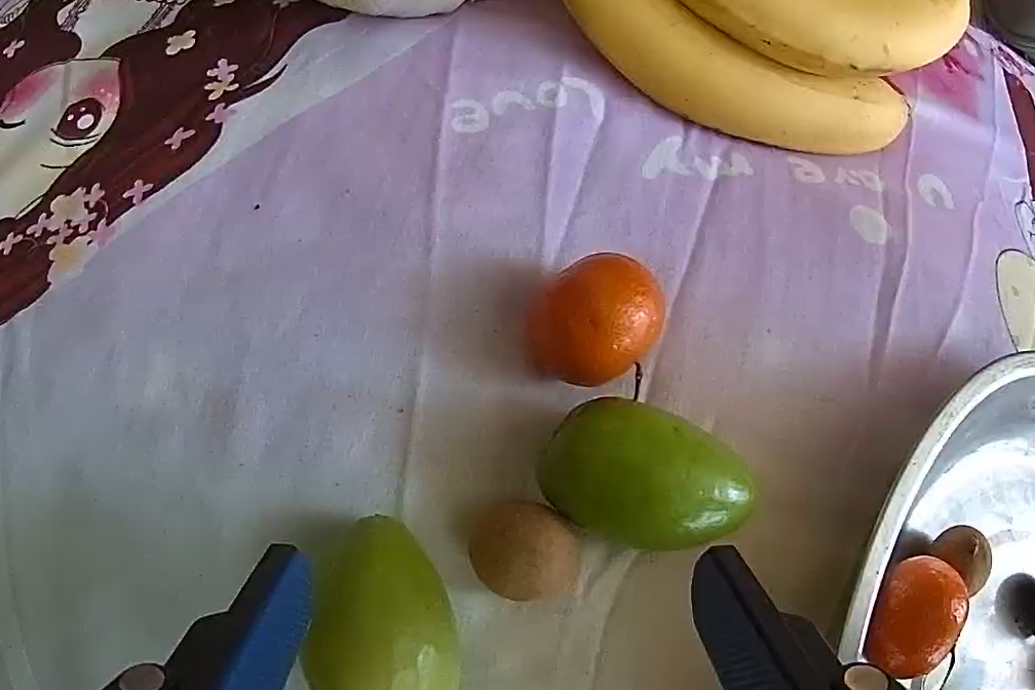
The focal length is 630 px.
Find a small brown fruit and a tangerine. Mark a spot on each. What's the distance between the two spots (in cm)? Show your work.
Small brown fruit: pixel (527, 553), depth ≈ 14.4 cm
Tangerine: pixel (601, 312), depth ≈ 15.1 cm
Difference in the image plane ≈ 6.0 cm
Depth difference = 15.1 - 14.4 = 0.7 cm
Distance = √(difference in the image plane² + depth difference²) = √(6.0² + 0.7²) = 6.0 cm
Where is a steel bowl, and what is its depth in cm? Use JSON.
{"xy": [1028, 410], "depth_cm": 17.1}
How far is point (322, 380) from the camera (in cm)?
16.5
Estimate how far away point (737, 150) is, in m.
0.206
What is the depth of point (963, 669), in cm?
16.0
